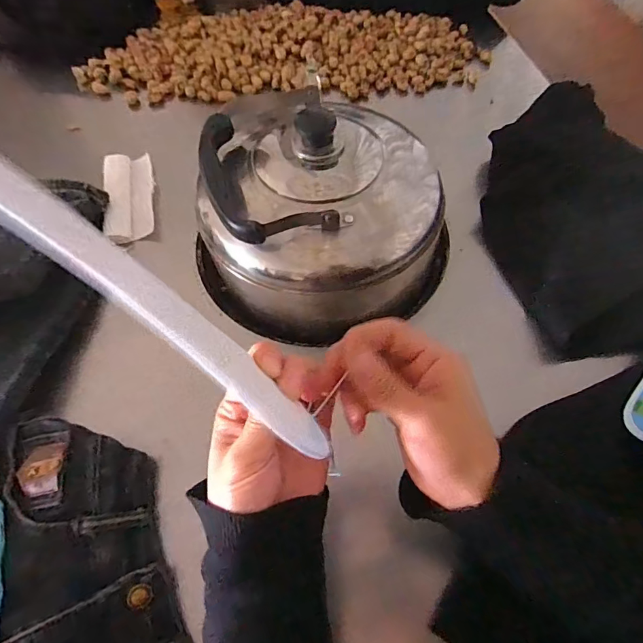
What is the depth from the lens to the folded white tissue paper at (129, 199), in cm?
53.5
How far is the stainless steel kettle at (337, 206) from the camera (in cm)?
46.1
